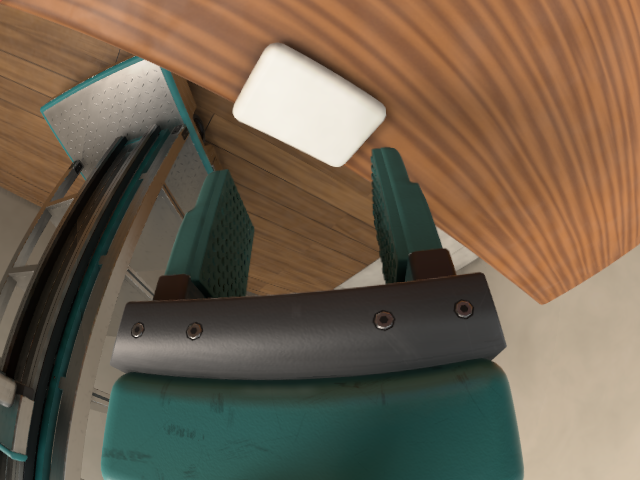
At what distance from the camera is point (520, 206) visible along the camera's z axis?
274mm

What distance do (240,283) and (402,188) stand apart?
0.07 metres

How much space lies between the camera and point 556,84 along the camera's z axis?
0.17 m

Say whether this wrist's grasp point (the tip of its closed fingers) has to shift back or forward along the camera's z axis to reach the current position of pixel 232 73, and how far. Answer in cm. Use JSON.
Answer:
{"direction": "forward", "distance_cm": 4.6}

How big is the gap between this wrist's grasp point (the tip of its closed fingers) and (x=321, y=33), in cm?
10.8

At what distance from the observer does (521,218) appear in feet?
0.95

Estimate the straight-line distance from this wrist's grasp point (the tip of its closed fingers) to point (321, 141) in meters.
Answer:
0.09

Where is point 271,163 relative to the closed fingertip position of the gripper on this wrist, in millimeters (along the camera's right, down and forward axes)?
(-177, -269, 1007)

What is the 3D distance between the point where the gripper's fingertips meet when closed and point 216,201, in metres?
0.04

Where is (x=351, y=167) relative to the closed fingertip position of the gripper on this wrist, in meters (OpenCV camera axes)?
(0.031, -0.038, 0.113)

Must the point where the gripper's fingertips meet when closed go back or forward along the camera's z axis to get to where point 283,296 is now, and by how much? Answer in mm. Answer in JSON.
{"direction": "back", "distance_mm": 60}

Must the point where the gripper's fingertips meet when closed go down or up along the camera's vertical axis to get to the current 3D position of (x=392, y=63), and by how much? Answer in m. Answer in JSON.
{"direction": "up", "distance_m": 0.093}

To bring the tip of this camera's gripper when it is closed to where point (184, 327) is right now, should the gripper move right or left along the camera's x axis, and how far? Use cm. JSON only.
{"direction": "left", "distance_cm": 2.7}

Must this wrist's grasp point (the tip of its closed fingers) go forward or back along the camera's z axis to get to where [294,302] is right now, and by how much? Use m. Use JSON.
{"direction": "back", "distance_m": 0.062}

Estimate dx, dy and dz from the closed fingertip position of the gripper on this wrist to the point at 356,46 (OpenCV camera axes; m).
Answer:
(0.028, -0.099, 0.035)

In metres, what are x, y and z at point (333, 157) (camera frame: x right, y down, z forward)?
(0.009, -0.058, 0.212)

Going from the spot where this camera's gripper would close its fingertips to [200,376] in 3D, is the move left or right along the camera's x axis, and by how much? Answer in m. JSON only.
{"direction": "left", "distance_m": 0.021}

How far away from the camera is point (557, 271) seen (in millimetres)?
382

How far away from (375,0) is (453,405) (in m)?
0.19

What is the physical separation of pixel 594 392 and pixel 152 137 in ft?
6.22
